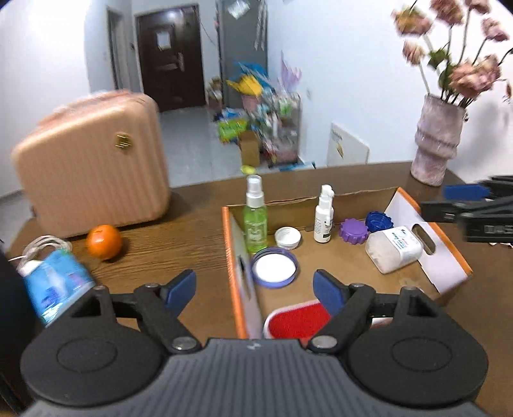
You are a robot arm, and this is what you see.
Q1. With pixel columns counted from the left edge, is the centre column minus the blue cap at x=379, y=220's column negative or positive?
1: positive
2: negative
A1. 2

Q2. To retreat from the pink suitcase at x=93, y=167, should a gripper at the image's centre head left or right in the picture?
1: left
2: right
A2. 2

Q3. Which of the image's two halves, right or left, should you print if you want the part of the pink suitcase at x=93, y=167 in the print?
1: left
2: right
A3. 1

